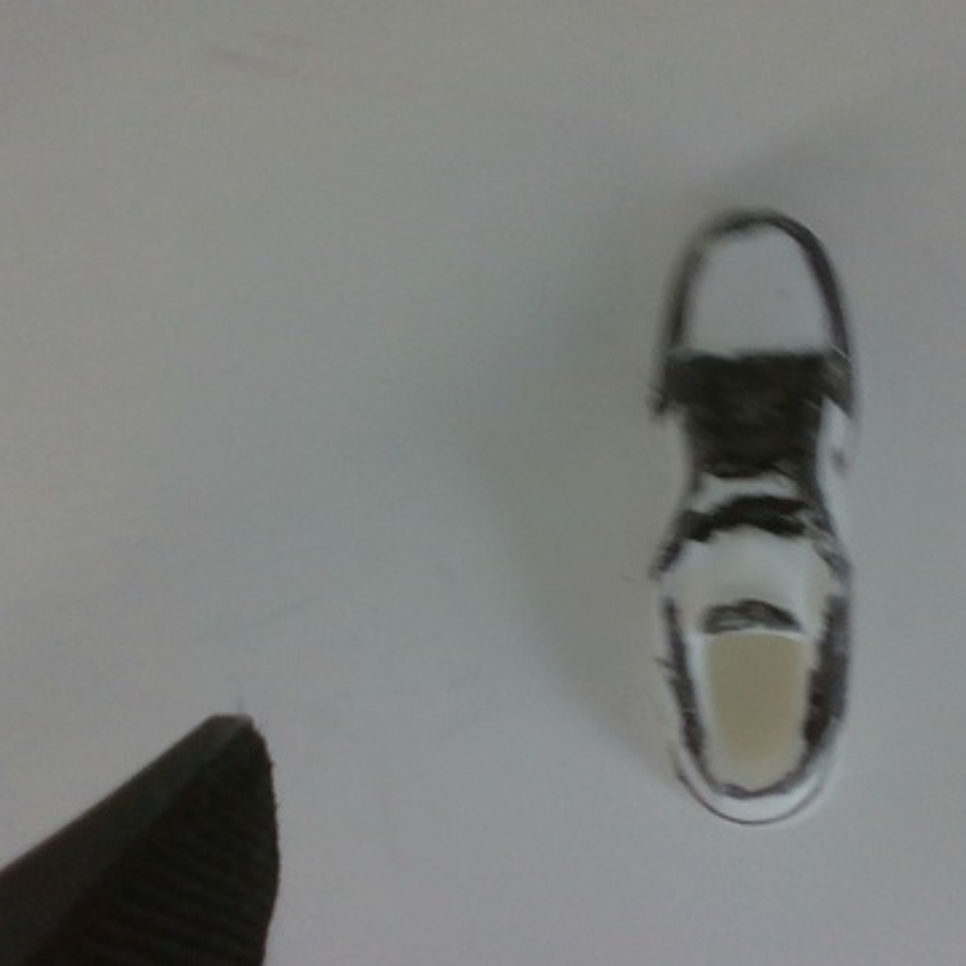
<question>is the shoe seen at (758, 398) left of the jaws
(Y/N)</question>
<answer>N</answer>
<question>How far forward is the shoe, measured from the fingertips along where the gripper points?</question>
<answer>about 7.3 inches</answer>
